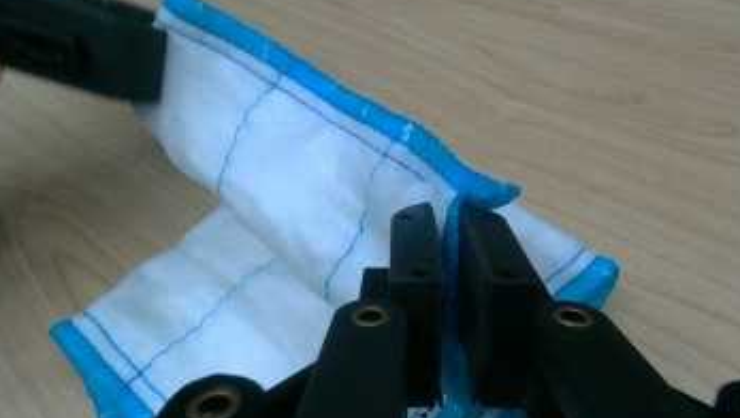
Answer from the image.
Relative to the camera, the cloth at 299,171 sits at a depth of 11.2 centimetres.
The surface at 657,50 appears at a camera distance of 23.8 centimetres.
The distance from the camera to the surface at 250,306 is 16.4 centimetres.
The surface at 706,135 sits 19.5 centimetres from the camera.
The camera's distance to the surface at 696,246 comes out to 16.2 centimetres.
From the viewpoint of this photo, the surface at 451,350 is 8.9 centimetres away.
By my estimate, the surface at 259,129 is 12.1 centimetres from the camera.
